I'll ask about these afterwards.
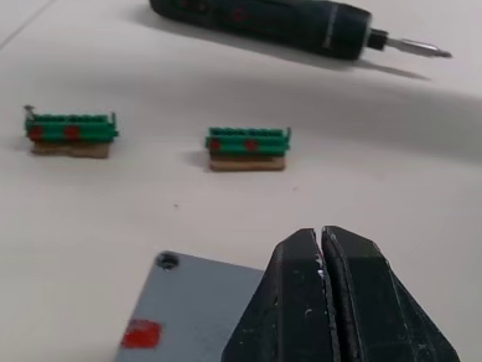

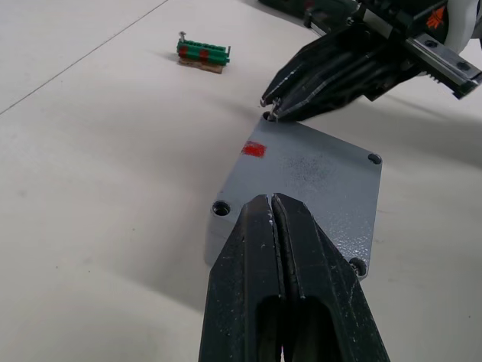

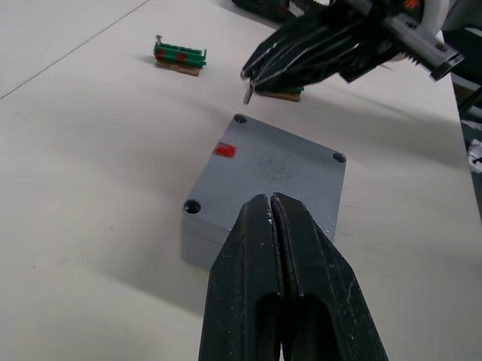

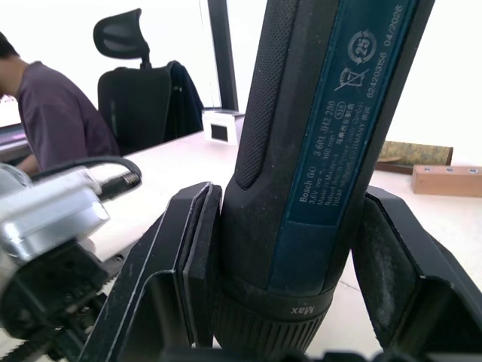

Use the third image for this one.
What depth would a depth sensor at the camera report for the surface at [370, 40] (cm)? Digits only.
15.8
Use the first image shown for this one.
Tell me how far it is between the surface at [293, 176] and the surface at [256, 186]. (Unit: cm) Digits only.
2.5
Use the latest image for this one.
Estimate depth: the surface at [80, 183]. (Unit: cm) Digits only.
11.3
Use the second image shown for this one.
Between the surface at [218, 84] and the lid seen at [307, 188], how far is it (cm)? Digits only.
18.6
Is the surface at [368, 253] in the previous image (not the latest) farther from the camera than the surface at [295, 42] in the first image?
no
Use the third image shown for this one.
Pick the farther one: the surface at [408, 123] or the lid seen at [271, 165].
surface at [408, 123]
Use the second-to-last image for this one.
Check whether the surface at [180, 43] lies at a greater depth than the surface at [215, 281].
yes
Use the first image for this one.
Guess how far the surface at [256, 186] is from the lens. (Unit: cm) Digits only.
28.2
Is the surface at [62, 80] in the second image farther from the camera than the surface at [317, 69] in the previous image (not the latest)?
yes
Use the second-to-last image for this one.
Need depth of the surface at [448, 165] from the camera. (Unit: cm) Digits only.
29.4
